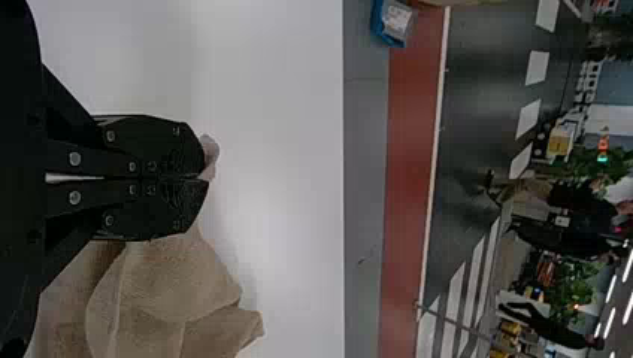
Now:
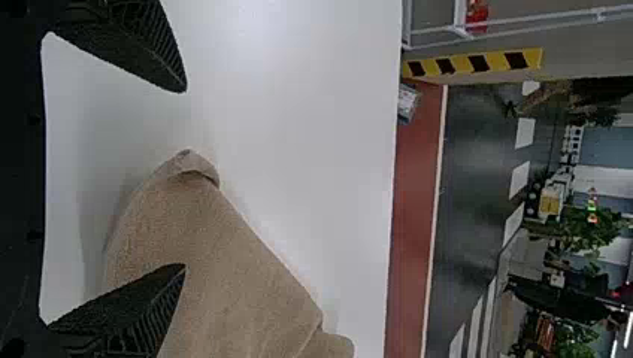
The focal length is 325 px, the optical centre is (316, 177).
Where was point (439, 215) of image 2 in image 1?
[440, 153]
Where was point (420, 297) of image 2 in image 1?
[419, 235]
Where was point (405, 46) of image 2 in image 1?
out of view
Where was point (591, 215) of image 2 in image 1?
[602, 154]
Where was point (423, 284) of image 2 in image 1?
[422, 222]
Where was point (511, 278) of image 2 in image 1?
[515, 218]
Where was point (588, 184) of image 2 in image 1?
[602, 123]
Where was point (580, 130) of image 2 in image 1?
[597, 66]
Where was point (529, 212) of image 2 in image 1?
[536, 153]
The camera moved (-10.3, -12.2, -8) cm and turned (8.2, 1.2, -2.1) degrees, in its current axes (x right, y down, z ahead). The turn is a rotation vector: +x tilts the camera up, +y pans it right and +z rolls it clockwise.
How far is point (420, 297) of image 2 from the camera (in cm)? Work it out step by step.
Same point in image 1: (419, 235)
Lens distortion: small
With the camera's turn undone = (419, 235) rotated by (-8.2, -1.2, 2.1) degrees = (412, 288)
Shift in y = 288 - 297 = -9 px, too small to triangulate
Depth ≈ 305.9 cm
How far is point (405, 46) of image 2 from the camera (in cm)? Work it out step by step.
Same point in image 1: out of view, so can't triangulate
Depth ≈ 203.7 cm
